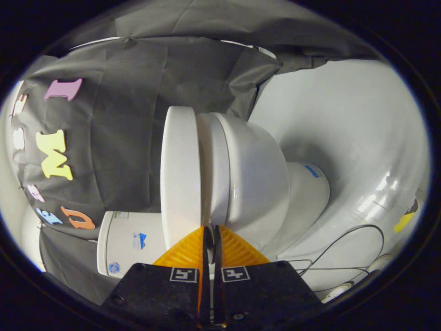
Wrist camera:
the spot at (169, 65) depth value (cm): 60.4
camera-to-white tank located at (130, 243) distance (cm): 37.9
the spot at (320, 141) camera depth (cm): 40.2
measured distance the white tank located at (130, 243) to the black cloth wall located at (121, 137) (cm): 70.3
the black cloth wall located at (121, 137) depth value (cm): 75.2
the spot at (127, 229) camera range (cm): 43.2
camera depth of the spot at (117, 159) (cm): 79.2
camera-to-spot at (237, 71) distance (cm): 70.8
